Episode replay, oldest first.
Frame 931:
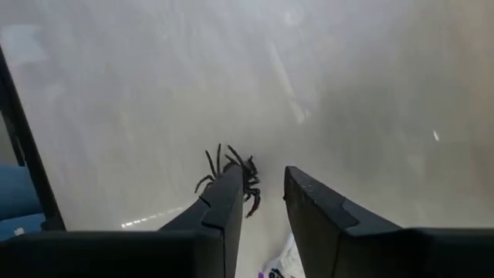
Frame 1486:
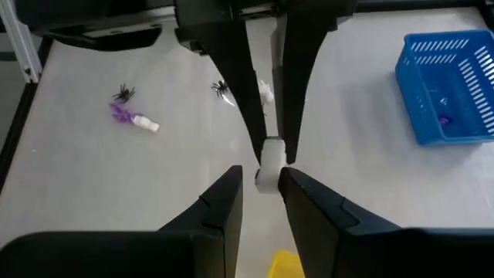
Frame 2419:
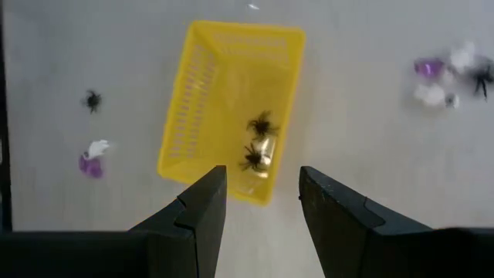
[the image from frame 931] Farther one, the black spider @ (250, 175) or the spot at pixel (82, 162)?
spot at pixel (82, 162)
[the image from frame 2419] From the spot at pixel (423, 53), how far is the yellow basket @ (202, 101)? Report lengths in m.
0.223
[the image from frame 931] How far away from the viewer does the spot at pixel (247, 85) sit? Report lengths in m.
0.127
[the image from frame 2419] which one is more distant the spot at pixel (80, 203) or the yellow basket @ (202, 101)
spot at pixel (80, 203)
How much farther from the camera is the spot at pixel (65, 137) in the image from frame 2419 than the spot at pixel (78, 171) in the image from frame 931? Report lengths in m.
0.165
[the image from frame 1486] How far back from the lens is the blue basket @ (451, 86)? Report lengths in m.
0.359
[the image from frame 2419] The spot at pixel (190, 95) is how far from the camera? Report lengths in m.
0.258
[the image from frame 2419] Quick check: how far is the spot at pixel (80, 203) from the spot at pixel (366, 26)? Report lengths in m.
0.402
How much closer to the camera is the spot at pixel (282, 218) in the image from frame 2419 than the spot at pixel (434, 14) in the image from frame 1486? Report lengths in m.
0.158
